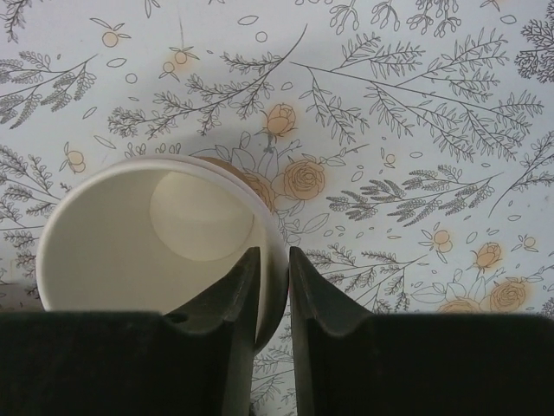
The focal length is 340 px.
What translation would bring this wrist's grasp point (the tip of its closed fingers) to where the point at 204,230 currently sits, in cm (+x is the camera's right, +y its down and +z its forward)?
(-3.9, -0.8, 4.2)

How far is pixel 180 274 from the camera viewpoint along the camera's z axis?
0.593 feet

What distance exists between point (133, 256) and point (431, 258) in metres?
0.192

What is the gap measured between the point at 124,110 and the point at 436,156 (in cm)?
19.5

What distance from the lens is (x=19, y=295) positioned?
23.5 cm

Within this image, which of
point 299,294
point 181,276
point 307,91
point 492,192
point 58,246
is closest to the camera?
point 299,294

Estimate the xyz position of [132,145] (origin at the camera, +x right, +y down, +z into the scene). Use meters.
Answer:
(-0.089, -0.041, 0.208)

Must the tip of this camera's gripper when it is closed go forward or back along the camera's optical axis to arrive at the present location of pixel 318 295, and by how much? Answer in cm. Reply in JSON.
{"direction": "back", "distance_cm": 5.8}

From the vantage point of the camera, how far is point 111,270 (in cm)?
14.7

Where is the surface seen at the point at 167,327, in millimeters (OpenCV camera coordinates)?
(-13, 13, 39)

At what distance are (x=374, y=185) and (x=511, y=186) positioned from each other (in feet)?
0.304

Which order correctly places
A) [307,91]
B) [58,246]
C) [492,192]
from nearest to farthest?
1. [58,246]
2. [307,91]
3. [492,192]

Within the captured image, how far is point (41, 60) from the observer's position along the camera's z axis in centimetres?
19.2

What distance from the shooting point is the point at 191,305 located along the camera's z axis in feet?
0.277

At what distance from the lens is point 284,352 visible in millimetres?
256

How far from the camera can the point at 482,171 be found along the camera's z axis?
8.66 inches

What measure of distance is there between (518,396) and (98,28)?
23.3 cm

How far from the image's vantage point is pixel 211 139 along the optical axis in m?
0.208

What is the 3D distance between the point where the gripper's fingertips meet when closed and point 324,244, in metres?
0.088

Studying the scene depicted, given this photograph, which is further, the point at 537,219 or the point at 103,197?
the point at 537,219

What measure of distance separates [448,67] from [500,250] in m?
0.131

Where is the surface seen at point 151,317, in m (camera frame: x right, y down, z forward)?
(-0.014, 0.012, 0.039)

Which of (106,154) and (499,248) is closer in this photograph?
(106,154)

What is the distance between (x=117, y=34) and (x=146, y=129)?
0.176 feet

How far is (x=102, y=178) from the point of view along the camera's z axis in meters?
0.115

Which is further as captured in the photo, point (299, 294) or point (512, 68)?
point (512, 68)

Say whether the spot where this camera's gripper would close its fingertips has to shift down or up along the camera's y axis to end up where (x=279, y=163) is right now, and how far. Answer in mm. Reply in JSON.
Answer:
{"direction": "up", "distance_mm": 49}
